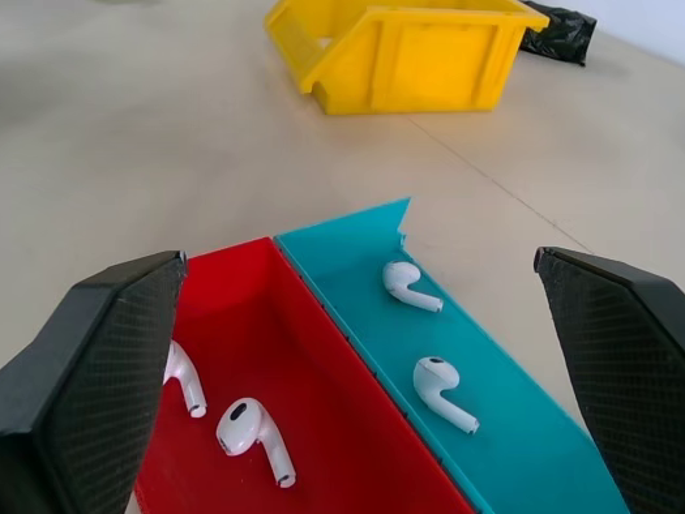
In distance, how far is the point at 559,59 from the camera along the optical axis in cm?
55.1

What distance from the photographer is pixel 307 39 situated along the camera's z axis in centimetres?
37.4

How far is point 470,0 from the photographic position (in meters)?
0.449

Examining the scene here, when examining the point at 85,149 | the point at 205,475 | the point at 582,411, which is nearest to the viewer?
the point at 582,411

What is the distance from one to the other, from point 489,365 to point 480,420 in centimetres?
2.9

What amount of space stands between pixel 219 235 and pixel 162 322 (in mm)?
186

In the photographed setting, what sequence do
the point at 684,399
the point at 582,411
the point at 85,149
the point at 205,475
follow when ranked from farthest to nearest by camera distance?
the point at 85,149 → the point at 205,475 → the point at 582,411 → the point at 684,399

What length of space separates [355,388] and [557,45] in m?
0.492

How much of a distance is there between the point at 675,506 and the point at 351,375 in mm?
134

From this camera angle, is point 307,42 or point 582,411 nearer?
point 582,411

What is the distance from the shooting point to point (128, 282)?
0.253 feet

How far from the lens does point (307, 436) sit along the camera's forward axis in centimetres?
20.0

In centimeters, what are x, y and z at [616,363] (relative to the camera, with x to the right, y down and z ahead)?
(4.0, 1.6, 7.6)

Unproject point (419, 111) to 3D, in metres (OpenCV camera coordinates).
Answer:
(0.062, -0.118, 0.414)

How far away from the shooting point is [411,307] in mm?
258

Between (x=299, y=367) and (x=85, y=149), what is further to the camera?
(x=85, y=149)

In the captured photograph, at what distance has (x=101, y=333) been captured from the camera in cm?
6.6

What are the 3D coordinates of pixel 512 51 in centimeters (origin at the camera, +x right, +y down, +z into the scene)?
(13.1, -15.9, 39.3)

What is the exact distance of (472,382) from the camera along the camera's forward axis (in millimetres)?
227

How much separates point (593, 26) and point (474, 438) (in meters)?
0.484

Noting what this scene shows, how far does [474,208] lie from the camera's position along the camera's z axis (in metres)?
0.329

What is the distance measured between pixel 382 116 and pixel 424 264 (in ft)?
0.554
